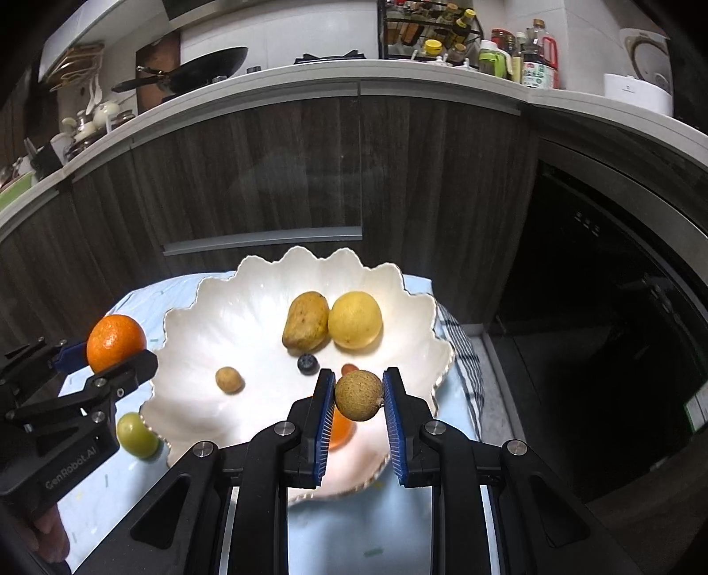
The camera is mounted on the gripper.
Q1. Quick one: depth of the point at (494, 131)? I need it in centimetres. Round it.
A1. approx. 45 cm

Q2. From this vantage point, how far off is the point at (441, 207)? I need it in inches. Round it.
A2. approx. 23 in

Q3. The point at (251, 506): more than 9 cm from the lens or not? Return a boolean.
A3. false

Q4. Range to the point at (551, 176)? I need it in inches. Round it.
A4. approx. 16 in

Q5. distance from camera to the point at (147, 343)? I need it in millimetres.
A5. approx. 297 mm

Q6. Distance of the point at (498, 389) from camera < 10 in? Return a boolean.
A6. false

